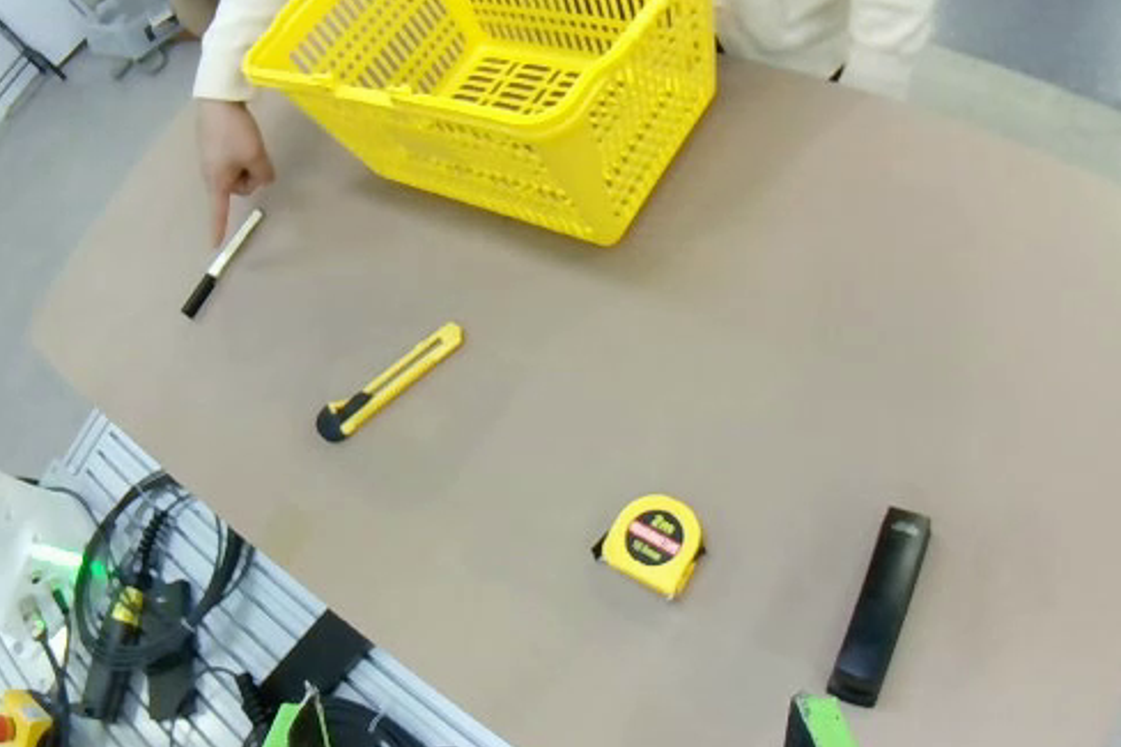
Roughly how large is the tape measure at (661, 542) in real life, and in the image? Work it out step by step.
Physical size: about 6.0 cm
Endpoints: (617, 517), (695, 562)
Size in the image = sqrt((695 - 617)^2 + (562 - 517)^2) = 90 px
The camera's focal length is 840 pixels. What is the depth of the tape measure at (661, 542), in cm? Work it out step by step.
Depth = focal length * physical size / size in the image = 840 * 6.0 / 90 = 56.0 cm
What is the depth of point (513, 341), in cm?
65.8
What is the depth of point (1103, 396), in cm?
48.7
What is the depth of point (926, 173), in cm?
59.1
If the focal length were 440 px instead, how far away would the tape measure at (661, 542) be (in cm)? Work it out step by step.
Depth = focal length * physical size / size in the image = 440 * 6.0 / 90 = 29.3 cm
